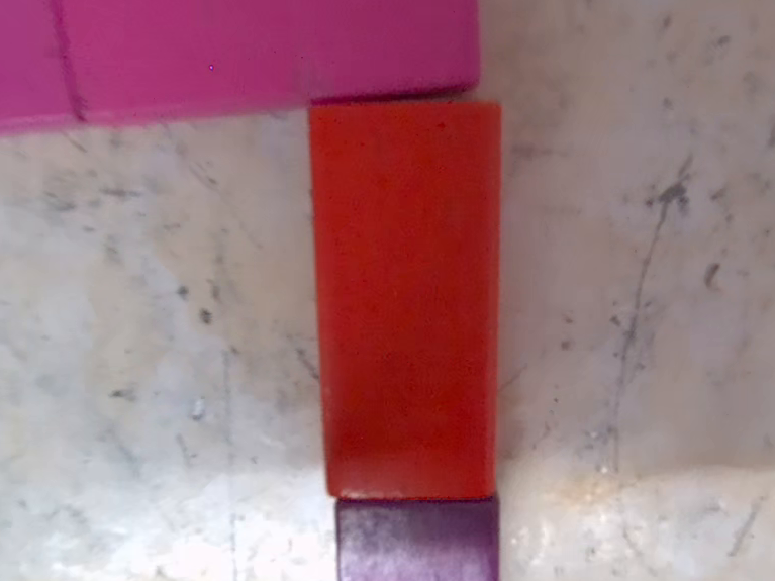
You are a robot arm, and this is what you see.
For a 5 centimeters opening, is the red block at (406, 162) narrow enough?
Answer: Yes
How far away does the red block at (406, 162) sit from the point where this was shot?
Answer: Roughly 10.5 centimeters
Distance of the purple block at (413, 549) from the lens?
Answer: Roughly 12.2 centimeters
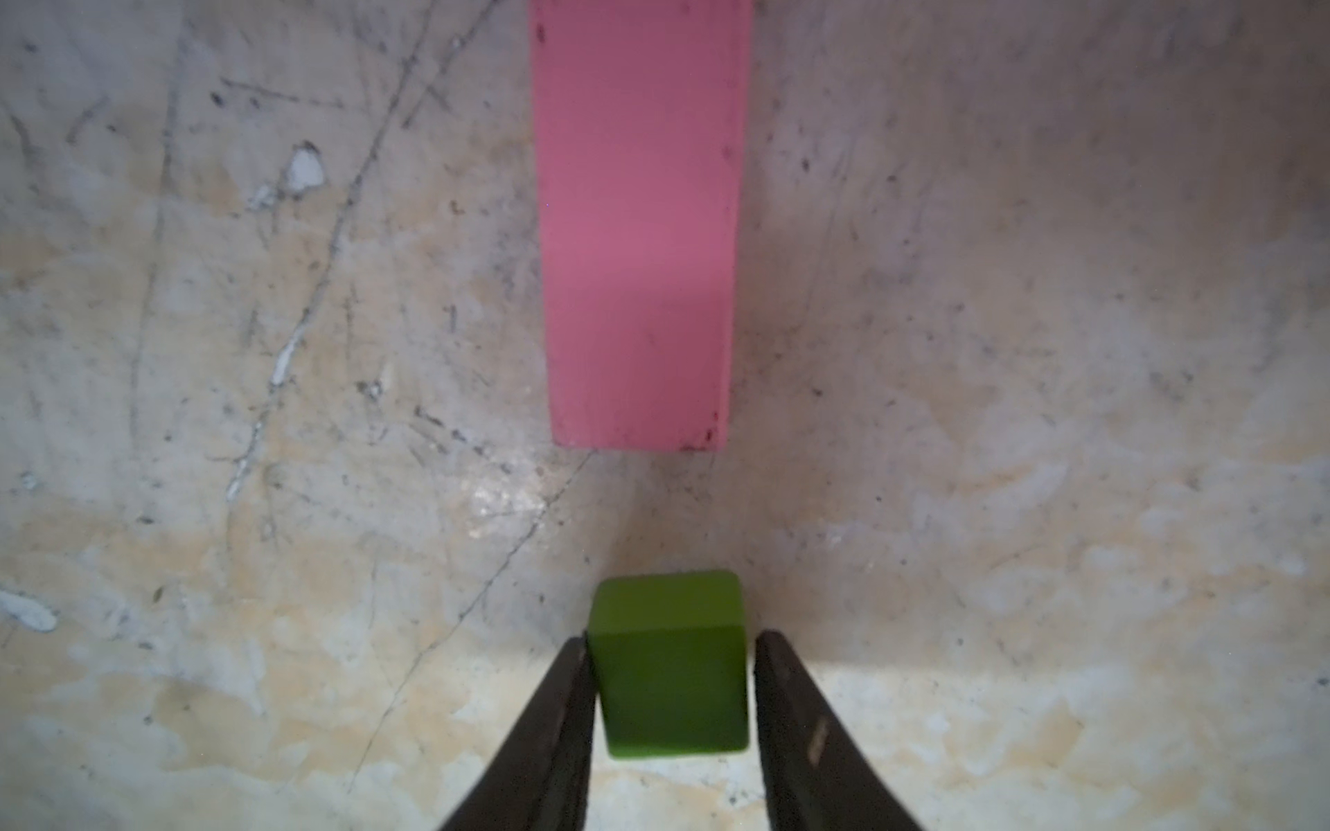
For a 6 centimeters opening, is the green block at (667, 638) narrow enough?
Answer: Yes
How far away does the green block at (667, 638) sit from the point where this was shot?
Answer: Roughly 8.4 centimeters
Distance of the pink block at (616, 235) from the lens?
Answer: Roughly 6.7 centimeters
